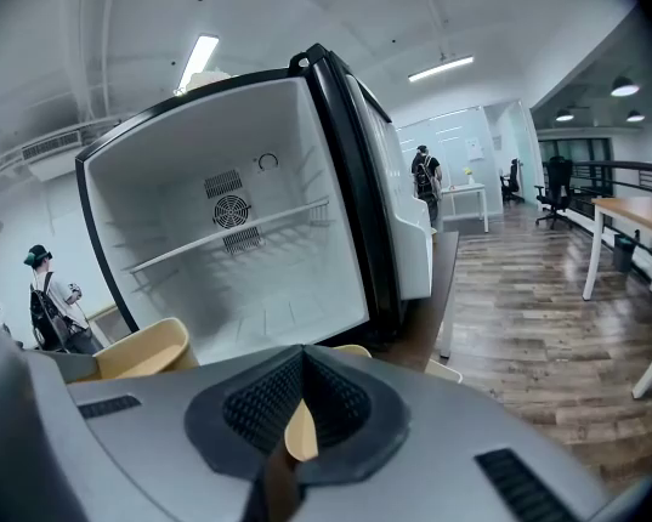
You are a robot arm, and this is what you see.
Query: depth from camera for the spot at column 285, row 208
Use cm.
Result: The spot at column 285, row 208 sits about 43.5 cm away.
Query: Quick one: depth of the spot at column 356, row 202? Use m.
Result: The camera is 0.247 m from the spot at column 356, row 202.
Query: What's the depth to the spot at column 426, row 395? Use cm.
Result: About 5.6 cm.
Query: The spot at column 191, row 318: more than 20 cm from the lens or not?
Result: Yes.
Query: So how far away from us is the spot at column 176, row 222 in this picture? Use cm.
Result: The camera is 36.0 cm from the spot at column 176, row 222.
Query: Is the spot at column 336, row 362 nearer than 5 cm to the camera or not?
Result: No.
